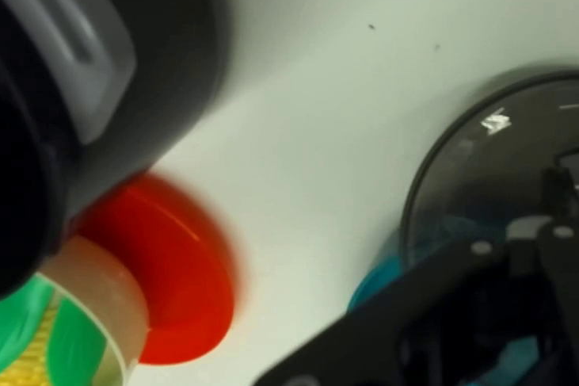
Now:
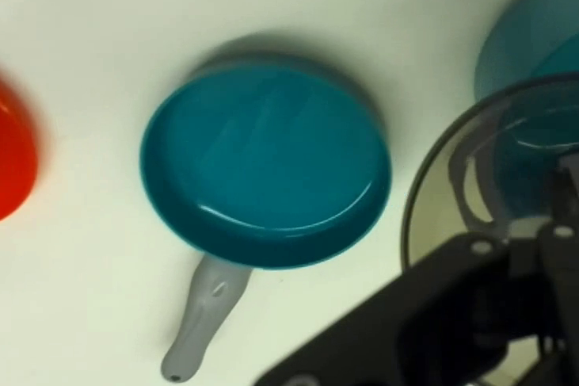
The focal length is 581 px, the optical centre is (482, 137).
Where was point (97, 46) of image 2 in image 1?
[307, 181]
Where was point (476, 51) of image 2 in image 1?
out of view
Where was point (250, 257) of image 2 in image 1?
out of view
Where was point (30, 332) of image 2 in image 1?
out of view
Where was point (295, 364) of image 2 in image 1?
on the gripper
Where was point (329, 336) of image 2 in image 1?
on the gripper
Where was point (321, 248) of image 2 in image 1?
out of view
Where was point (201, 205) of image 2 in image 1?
hidden
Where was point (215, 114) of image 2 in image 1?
hidden
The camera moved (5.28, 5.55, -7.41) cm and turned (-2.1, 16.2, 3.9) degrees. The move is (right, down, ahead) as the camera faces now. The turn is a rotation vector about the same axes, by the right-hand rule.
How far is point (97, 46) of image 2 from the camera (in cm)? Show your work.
Same point in image 1: (307, 181)
Lens distortion: small
Corrected for the turn = (307, 181) rotated by (2.1, -16.2, -3.9) degrees = (110, 184)
Shift in y = 184 − 46 = 138 px
Pixels from centre = 184 − 137 = 47 px
Depth = (focal length × move down − pixels from centre × move ahead) ÷ shift = (581 × 5.55 − 47 × (-7.41)) ÷ 138 = (3224.55 − (-348.27)) ÷ 138 = 3572.82 ÷ 138 = 25.9 cm
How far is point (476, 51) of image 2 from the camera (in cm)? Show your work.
Same point in image 1: out of view, so can't triangulate
Depth ≈ 28.8 cm
